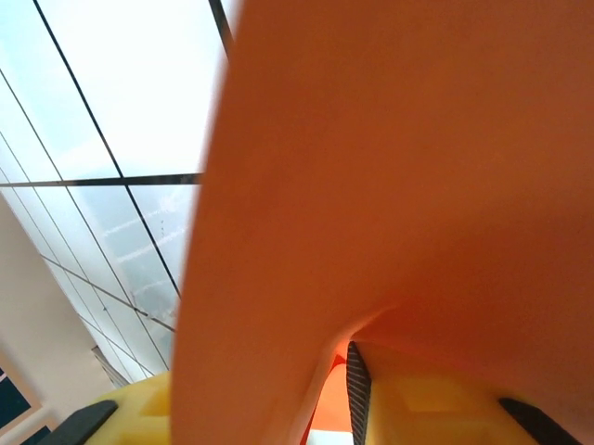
So how far away from us is the paper at (x=418, y=185) in this picture, in inches?
2.5
How far should you strafe to line up with the paper at (x=418, y=185), in inches?
right by 0.8
